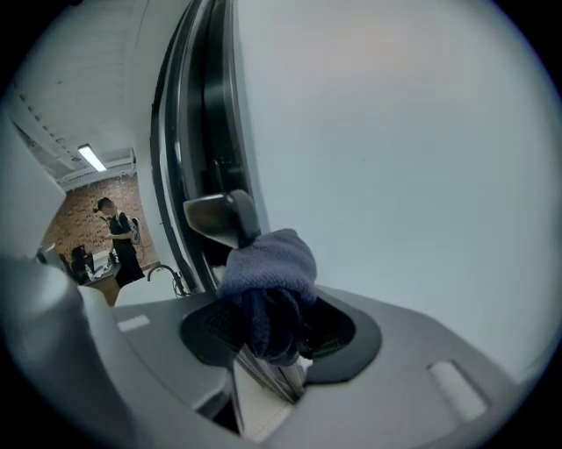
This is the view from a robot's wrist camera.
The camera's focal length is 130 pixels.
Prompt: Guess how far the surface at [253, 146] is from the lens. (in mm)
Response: Roughly 115 millimeters

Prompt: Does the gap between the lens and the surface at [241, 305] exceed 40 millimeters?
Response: Yes

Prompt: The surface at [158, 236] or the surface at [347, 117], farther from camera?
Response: The surface at [158, 236]

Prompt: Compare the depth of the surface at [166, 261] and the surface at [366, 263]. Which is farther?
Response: The surface at [166, 261]

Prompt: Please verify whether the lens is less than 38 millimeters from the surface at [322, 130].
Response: No

